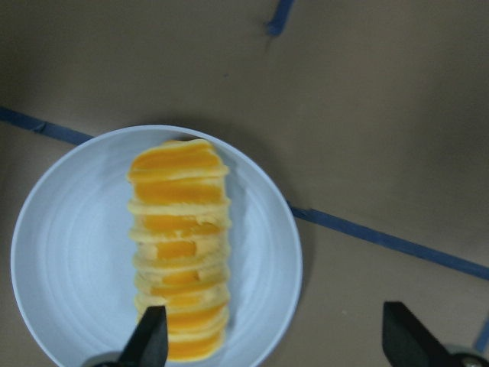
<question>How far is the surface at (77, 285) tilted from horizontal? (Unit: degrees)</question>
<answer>11</answer>
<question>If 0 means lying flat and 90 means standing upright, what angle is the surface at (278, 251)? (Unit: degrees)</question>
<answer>33</answer>
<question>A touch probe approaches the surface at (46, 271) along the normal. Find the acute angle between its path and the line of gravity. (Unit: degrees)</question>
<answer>32</answer>
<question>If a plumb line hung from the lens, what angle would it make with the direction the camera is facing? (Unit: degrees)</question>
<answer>7</answer>
